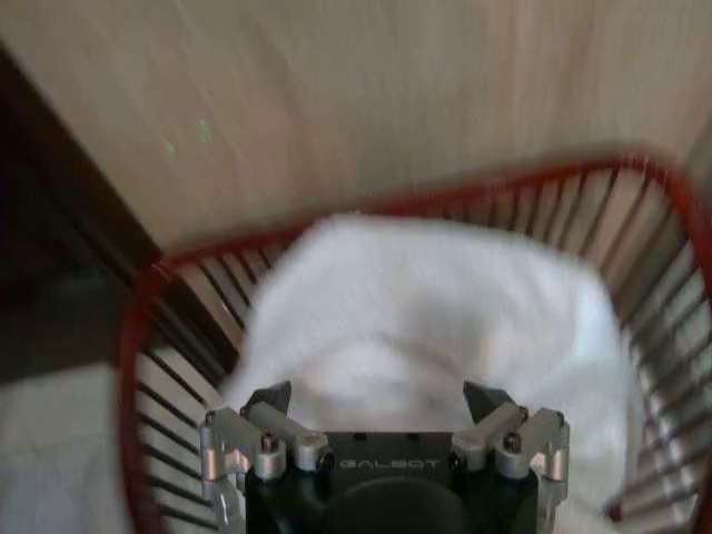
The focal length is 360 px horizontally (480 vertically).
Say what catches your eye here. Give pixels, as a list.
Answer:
- hamper [142, 335]
- towel [434, 302]

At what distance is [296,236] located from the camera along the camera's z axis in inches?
11.85
